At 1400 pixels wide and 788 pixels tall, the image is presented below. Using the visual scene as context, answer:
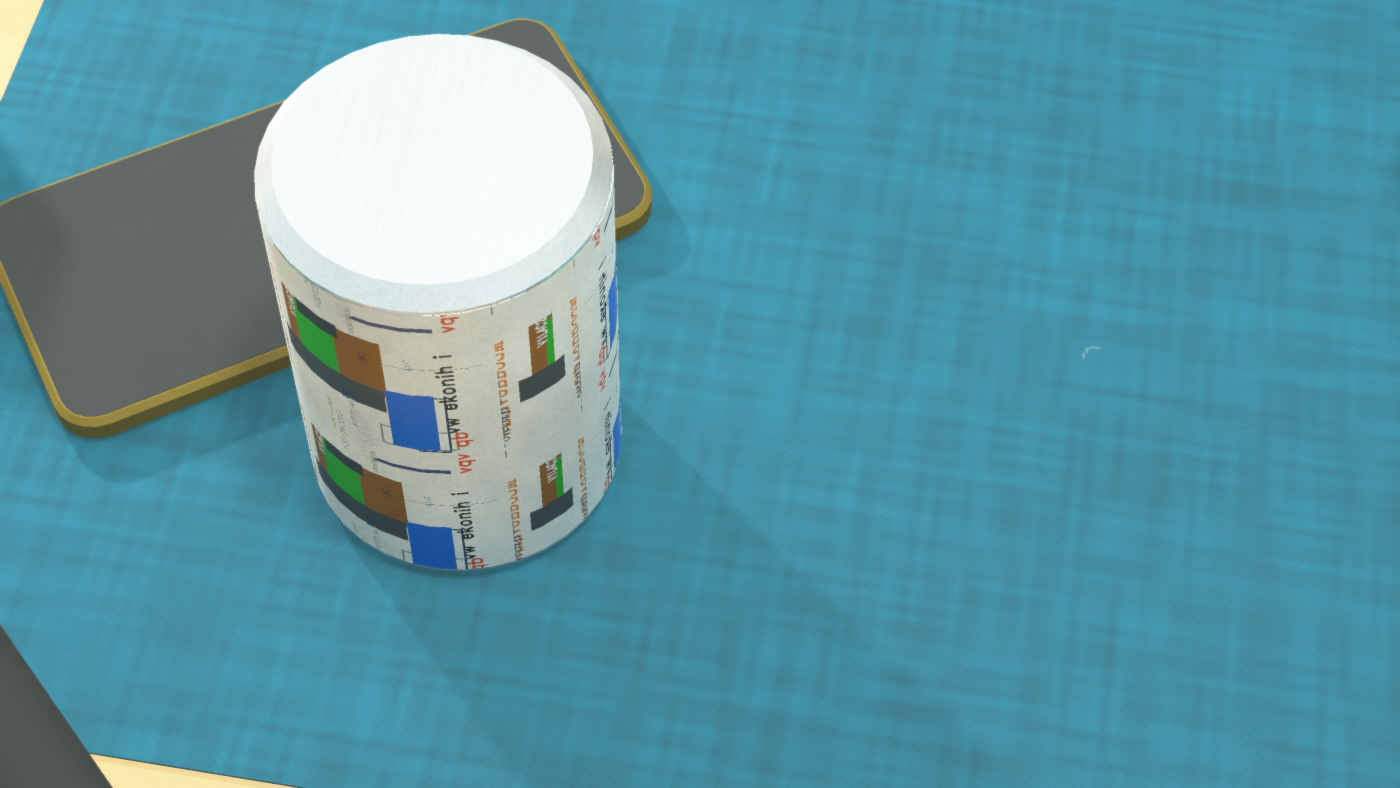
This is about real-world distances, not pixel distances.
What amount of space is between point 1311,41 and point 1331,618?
0.180 meters

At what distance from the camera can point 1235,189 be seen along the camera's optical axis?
0.658m

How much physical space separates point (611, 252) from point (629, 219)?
10.6 centimetres

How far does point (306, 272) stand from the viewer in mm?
508

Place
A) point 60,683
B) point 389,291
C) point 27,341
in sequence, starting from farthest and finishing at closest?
1. point 27,341
2. point 60,683
3. point 389,291

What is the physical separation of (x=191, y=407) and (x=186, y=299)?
28 millimetres

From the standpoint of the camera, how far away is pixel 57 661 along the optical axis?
0.578m

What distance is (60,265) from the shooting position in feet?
2.069

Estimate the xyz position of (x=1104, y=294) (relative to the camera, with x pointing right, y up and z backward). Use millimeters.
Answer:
(102, 25, -639)

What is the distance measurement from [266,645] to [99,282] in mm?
109

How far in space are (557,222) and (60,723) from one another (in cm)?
14.0

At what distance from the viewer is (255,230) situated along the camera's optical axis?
0.637 metres

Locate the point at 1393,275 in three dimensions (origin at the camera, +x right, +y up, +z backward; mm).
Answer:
(176, 30, -643)

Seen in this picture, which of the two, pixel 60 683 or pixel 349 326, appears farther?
pixel 60 683

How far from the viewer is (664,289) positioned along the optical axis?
0.639m

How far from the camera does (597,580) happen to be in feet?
1.939

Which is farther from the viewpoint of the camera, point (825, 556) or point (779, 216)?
point (779, 216)

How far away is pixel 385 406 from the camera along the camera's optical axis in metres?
0.533

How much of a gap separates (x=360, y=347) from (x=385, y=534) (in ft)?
0.248

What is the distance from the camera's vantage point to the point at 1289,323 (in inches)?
24.98

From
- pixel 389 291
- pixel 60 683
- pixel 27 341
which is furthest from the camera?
pixel 27 341

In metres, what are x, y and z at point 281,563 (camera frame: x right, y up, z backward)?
(-0.098, -0.040, -0.593)

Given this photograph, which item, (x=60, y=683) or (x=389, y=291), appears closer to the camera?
(x=389, y=291)
